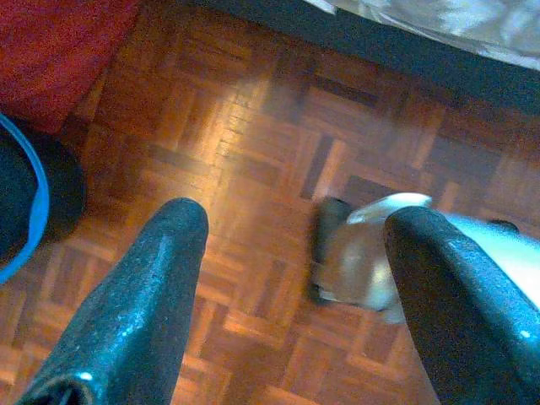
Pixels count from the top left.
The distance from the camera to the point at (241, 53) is 65 cm.
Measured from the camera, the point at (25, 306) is 72 cm away.
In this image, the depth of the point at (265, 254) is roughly 67 cm.
